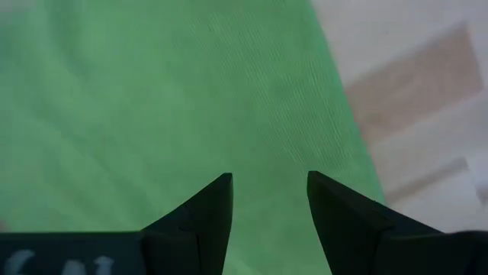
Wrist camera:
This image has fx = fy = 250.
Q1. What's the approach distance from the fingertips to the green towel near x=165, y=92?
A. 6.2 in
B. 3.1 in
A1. B. 3.1 in

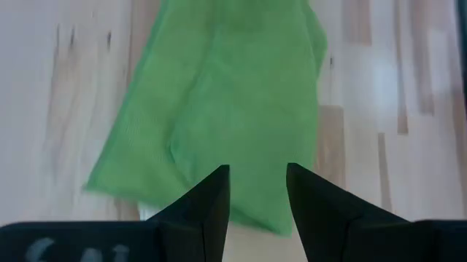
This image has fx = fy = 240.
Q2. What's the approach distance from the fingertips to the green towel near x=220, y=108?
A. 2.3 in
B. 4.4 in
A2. B. 4.4 in

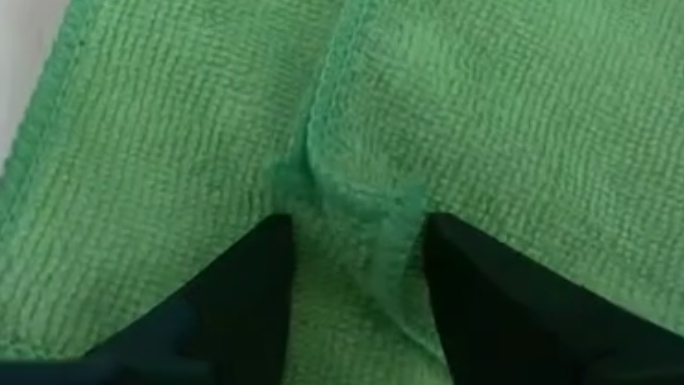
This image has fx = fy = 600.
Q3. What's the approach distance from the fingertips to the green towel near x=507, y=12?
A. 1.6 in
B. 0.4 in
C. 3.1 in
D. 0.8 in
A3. D. 0.8 in

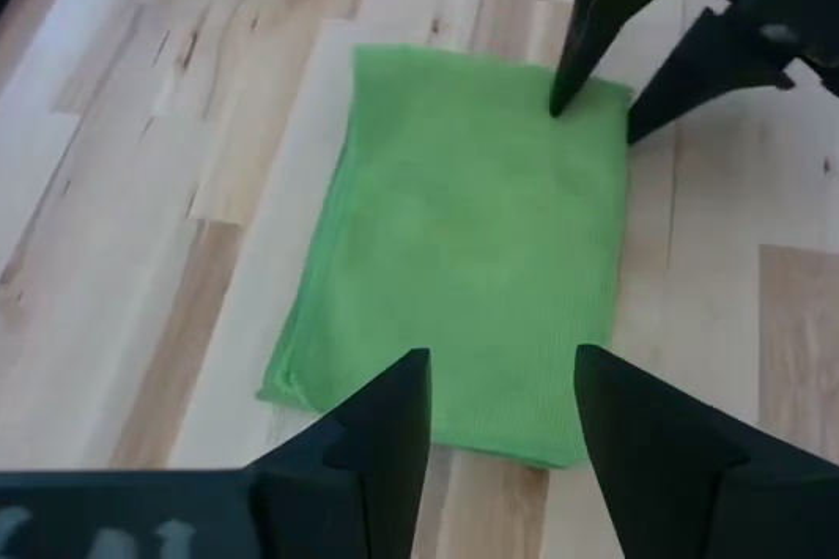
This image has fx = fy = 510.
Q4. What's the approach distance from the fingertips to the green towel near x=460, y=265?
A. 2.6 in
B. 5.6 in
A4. B. 5.6 in

